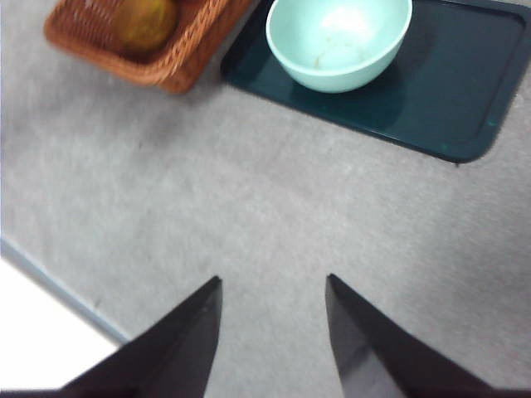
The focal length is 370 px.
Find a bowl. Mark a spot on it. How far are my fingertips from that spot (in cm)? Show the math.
Where the fingertips would meet: at (275, 287), depth ≈ 12.3 cm
Bowl: at (333, 45), depth ≈ 36.9 cm
Forward = object depth - fingertip depth = 36.9 - 12.3 = 24.6 cm
Right of the fingertips ≈ 5.9 cm
Down from the fingertips ≈ -18.0 cm
Distance = √(forward² + right² + down²) = √(24.6² + 5.9² + (-18.0)²) = 31.0 cm
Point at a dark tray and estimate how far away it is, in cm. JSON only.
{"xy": [440, 101], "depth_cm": 32.1}
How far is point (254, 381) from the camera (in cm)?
28.1
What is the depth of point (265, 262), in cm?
31.2
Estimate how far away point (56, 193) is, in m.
0.39
